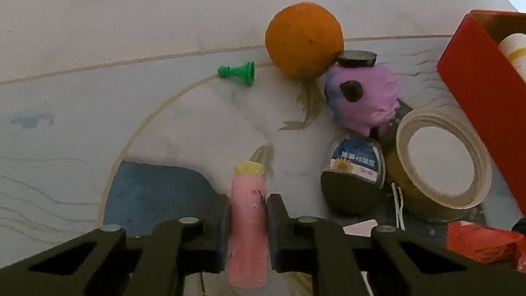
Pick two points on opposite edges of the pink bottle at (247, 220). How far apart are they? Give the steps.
Physical size ≈ 5.3 cm
Edges: (247, 160), (247, 288)
Size in pixels = 288 − 160 = 128 px
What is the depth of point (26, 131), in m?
0.206
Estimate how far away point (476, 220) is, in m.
0.200
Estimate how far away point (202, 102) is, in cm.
23.7
